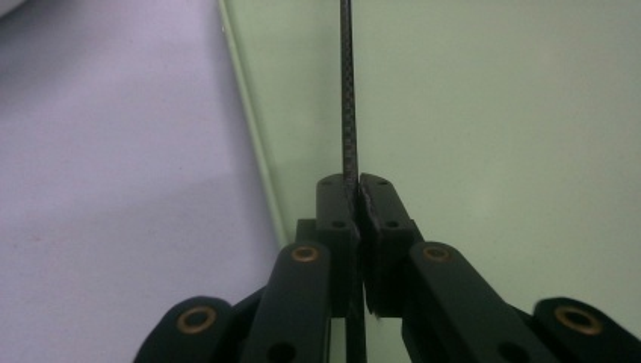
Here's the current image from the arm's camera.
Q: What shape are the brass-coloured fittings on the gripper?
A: They are round, like small rings.
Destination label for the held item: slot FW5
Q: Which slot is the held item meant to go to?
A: Slot FW5
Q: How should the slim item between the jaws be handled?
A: Keep a firm but gentle grip on it so it doesn't slip or bend.
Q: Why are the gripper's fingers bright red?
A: They aren't red; the gripper's fingers are black.
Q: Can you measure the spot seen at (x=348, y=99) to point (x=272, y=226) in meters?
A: 0.055
